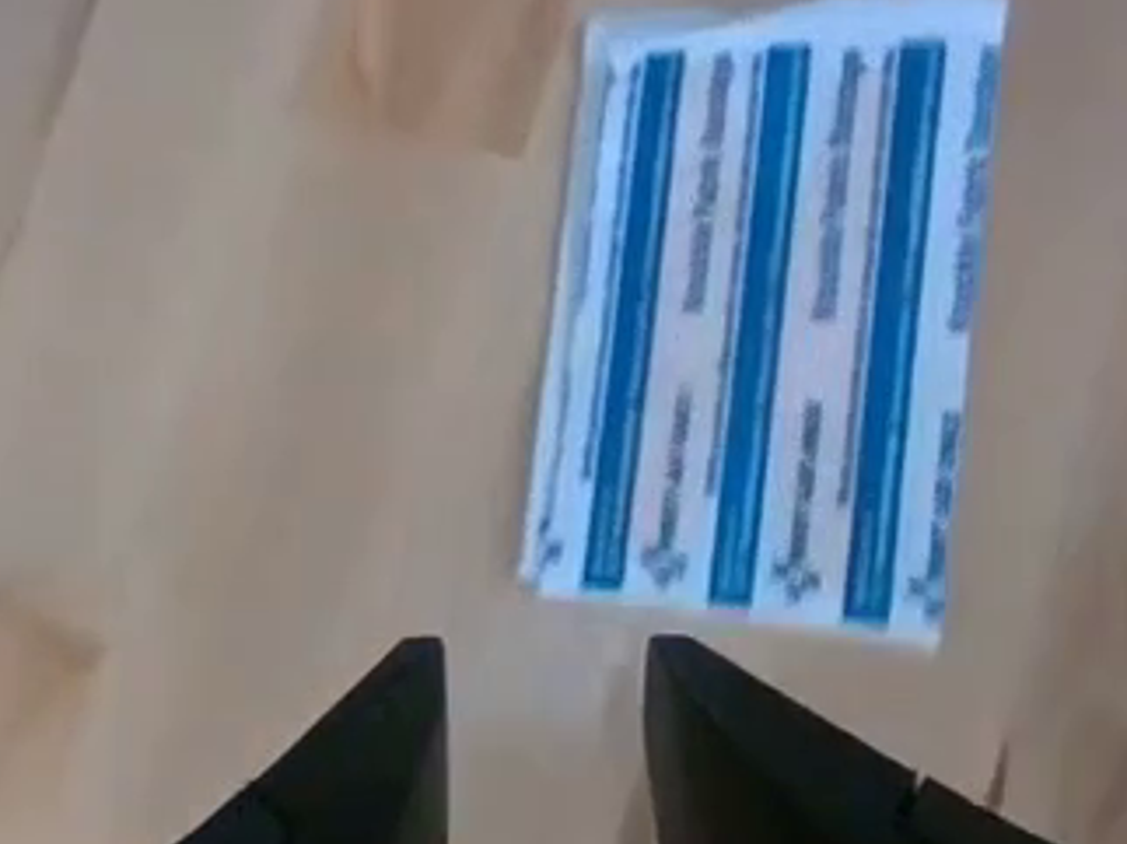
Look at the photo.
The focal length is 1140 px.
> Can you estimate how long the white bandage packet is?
3.5 inches
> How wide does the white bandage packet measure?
2.3 inches
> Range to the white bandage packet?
6.4 inches
